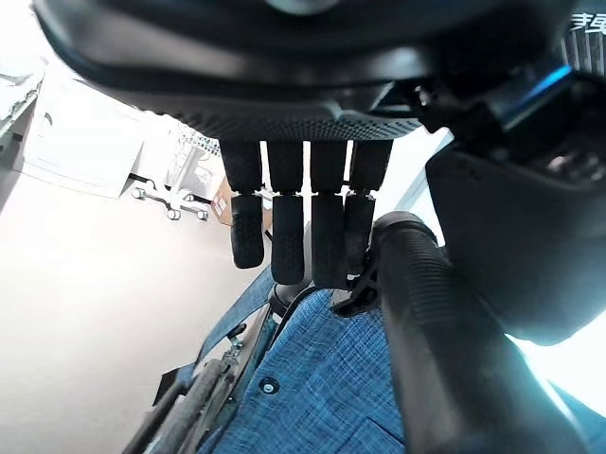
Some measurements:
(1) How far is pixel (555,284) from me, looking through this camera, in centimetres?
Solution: Somewhere near 5.9 cm.
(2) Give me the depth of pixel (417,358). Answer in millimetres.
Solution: Roughly 62 mm from the viewpoint.
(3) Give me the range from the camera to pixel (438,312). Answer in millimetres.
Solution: Depth: 69 mm.
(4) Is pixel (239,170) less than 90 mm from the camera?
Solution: no
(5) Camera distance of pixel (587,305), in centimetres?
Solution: It's 5.8 cm away.
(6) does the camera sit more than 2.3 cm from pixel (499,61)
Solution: yes
